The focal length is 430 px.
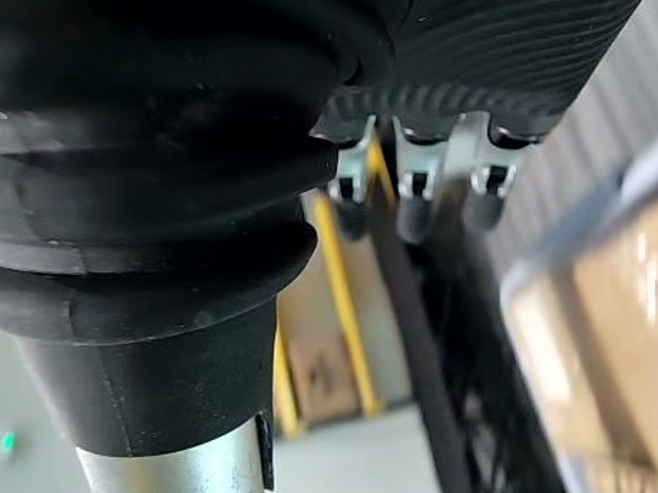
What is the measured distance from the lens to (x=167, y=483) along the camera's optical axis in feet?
0.263

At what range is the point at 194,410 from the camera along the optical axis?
78mm

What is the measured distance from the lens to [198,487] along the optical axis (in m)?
0.083

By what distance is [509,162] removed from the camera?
14.8cm

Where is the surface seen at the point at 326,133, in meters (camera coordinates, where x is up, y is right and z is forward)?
(0.029, -0.001, 0.114)

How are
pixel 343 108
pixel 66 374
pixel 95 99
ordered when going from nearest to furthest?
1. pixel 95 99
2. pixel 66 374
3. pixel 343 108

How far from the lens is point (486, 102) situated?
3.61 inches

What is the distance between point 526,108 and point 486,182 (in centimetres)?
6.9

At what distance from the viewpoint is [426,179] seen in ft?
0.567

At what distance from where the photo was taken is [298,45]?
0.058 meters

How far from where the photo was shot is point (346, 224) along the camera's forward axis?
180mm

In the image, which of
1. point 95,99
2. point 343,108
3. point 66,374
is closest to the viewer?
point 95,99

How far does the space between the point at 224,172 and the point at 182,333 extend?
0.029 meters

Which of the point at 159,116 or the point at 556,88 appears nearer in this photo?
the point at 159,116

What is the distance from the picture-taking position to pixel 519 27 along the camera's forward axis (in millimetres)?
76

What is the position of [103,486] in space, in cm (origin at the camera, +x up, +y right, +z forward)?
(-4.5, -4.2, 8.0)

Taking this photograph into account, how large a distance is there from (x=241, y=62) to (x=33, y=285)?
4.0cm

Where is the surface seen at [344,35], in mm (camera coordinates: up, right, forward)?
(29, 2, 63)

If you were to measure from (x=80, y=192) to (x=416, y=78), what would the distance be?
6.0cm

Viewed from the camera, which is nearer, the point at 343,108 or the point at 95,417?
the point at 95,417

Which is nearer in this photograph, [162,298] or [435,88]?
[162,298]

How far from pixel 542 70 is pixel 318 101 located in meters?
0.050

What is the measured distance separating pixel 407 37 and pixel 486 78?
0.83 inches
